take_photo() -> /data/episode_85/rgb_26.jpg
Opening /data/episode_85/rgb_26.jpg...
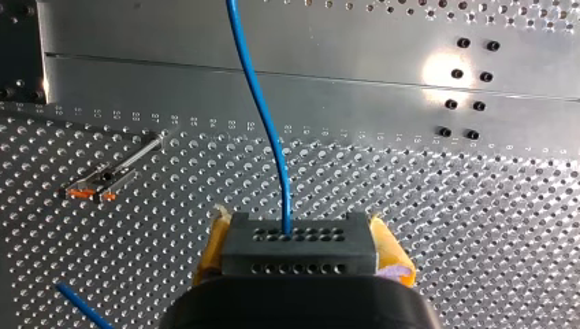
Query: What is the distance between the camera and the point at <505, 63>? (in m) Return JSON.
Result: {"result_m": 0.419}
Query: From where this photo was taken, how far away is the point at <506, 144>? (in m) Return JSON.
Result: {"result_m": 0.446}
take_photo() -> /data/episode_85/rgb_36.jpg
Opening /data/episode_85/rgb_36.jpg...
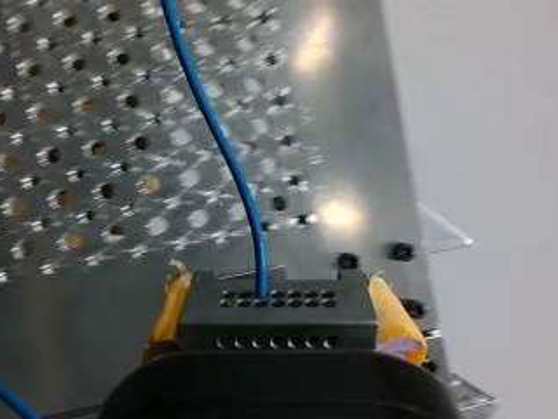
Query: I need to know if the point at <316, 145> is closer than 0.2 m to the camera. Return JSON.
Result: {"result": false}
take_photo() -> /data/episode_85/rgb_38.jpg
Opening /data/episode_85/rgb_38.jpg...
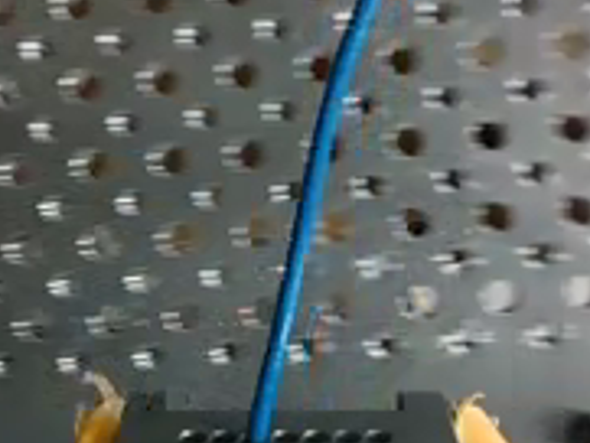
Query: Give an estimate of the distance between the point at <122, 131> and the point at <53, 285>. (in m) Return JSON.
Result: {"result_m": 0.043}
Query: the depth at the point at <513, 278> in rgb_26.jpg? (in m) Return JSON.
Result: {"result_m": 0.499}
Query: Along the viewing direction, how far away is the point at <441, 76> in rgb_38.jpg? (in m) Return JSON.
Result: {"result_m": 0.245}
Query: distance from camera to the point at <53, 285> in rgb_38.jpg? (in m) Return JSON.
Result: {"result_m": 0.252}
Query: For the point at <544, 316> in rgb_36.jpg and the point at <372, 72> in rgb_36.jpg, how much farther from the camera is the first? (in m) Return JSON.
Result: {"result_m": 0.046}
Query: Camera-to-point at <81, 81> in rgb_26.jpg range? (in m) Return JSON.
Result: {"result_m": 0.421}
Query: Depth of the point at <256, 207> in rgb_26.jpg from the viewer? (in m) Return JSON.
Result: {"result_m": 0.468}
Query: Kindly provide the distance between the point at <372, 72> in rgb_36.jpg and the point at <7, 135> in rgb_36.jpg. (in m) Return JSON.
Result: {"result_m": 0.176}
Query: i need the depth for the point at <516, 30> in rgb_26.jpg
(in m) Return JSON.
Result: {"result_m": 0.409}
